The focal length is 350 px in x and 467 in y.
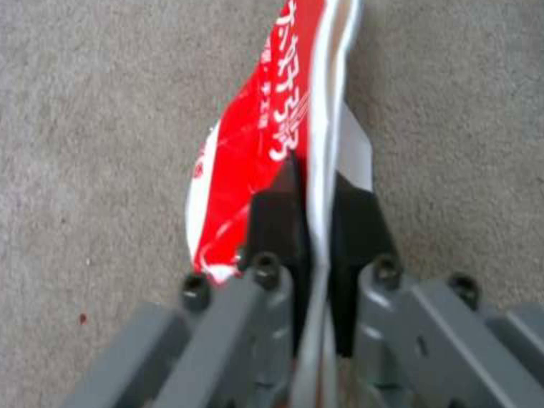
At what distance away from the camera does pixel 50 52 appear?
20.0 cm

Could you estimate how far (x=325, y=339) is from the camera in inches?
4.01

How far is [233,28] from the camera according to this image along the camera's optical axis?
0.625 feet

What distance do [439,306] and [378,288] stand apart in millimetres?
17

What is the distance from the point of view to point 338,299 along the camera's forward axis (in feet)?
0.327

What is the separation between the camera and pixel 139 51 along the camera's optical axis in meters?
0.193

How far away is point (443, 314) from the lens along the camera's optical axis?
0.073m

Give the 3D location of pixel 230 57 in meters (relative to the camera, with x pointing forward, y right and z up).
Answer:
(0.186, -0.022, 0.058)

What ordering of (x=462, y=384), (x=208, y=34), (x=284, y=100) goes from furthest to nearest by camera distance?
(x=208, y=34), (x=284, y=100), (x=462, y=384)

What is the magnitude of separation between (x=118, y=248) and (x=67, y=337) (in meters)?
0.036

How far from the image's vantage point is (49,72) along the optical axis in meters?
0.197

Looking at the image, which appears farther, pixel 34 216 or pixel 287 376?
pixel 34 216

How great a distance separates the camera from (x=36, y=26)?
205 mm

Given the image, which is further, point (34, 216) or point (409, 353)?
point (34, 216)

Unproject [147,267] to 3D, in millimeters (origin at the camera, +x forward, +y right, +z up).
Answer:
(162, -56, -21)

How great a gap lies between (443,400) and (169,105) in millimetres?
158
